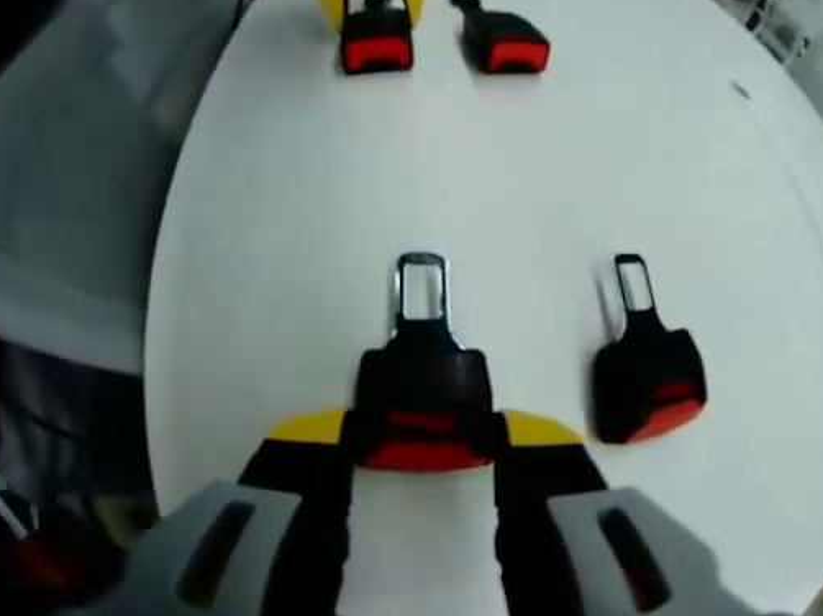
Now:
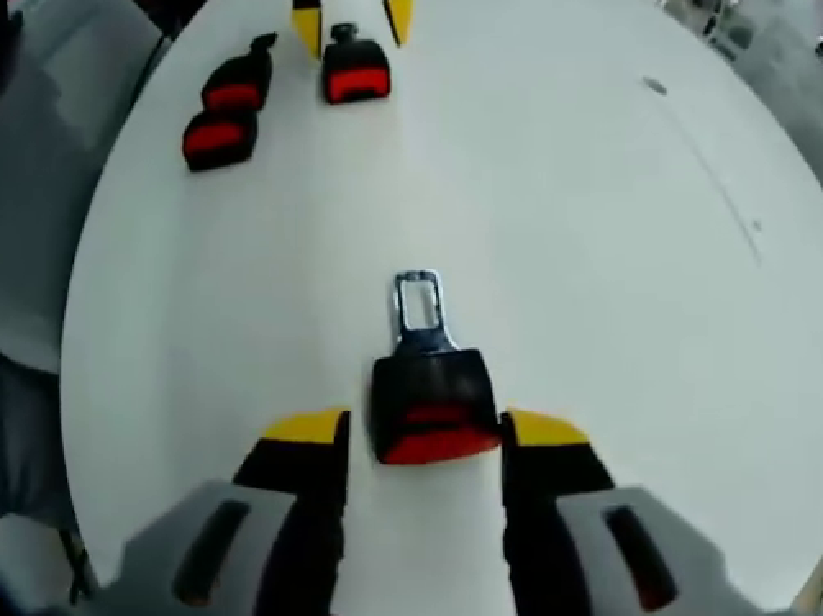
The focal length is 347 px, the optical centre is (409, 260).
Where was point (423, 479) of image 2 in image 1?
[622, 457]
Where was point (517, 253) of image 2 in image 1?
[677, 239]
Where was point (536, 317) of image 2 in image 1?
[696, 299]
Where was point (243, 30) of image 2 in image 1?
out of view
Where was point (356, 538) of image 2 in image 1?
hidden
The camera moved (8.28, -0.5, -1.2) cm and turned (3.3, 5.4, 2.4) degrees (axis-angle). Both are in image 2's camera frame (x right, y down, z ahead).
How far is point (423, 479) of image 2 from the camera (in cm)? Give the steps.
In image 1: (622, 457)
Lens distortion: too large to triangulate
Estimated depth ≈ 13.2 cm
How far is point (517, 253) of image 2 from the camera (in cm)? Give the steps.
In image 1: (677, 239)
Lens distortion: too large to triangulate
Estimated depth ≈ 18.9 cm
